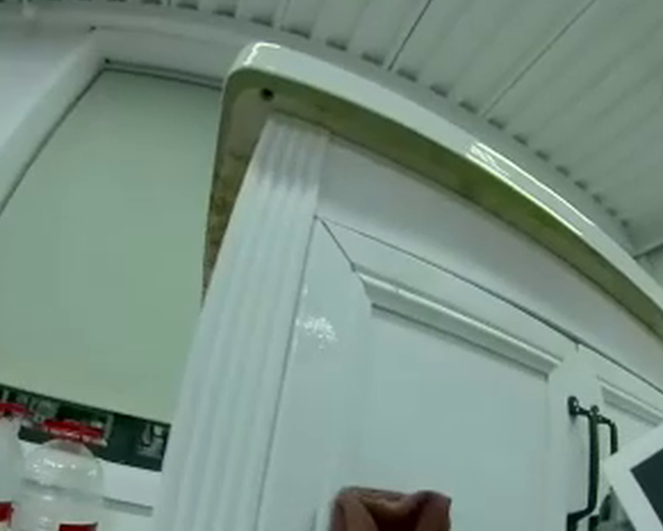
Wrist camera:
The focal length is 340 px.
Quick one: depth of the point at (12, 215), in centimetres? The camera is 129.2 centimetres from the point at (12, 215).
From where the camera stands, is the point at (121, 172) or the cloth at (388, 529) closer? That's the cloth at (388, 529).
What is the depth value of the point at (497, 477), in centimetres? 20.5 centimetres or so.
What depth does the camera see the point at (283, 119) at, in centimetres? It's roughly 27.8 centimetres from the lens.
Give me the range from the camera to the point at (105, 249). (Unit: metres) Depth: 1.356 metres.
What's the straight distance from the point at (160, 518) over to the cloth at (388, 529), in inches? The distance is about 4.4 inches.
